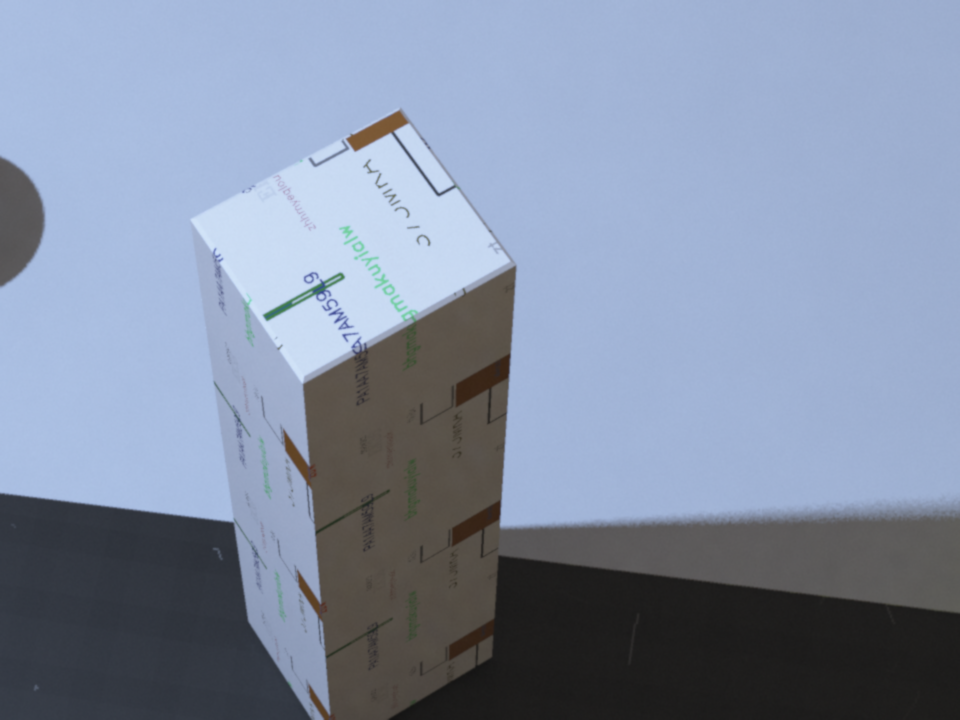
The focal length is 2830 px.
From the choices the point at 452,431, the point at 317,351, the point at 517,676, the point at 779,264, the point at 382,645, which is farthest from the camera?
the point at 779,264

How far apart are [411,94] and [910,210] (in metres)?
0.134

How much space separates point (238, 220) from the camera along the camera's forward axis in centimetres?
50.2

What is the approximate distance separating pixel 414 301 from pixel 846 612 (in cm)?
22.2

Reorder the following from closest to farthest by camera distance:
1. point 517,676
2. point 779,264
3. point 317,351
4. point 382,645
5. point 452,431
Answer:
point 317,351
point 452,431
point 382,645
point 517,676
point 779,264

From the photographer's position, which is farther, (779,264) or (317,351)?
(779,264)

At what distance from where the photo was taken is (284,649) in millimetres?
649

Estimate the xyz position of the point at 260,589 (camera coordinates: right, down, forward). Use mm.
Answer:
(-49, 52, 636)

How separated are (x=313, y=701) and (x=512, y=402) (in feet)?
0.324

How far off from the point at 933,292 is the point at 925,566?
0.076 metres

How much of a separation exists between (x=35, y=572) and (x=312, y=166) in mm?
209

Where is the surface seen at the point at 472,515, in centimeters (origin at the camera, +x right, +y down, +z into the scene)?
(-0.2, 3.2, 58.8)

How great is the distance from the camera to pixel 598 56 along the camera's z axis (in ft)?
2.462

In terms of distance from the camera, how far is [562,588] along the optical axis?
68.2 cm

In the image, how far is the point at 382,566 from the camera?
1.908 feet

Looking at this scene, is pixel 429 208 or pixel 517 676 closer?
pixel 429 208

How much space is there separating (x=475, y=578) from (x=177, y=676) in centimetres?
9.0

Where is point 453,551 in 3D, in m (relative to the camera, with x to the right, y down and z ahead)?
(-0.006, 0.041, 0.599)

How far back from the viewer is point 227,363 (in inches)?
21.21

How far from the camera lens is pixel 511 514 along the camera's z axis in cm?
69.0

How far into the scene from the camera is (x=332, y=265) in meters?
0.498

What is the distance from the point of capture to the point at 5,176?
73.0 centimetres

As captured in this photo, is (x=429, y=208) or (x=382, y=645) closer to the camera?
(x=429, y=208)
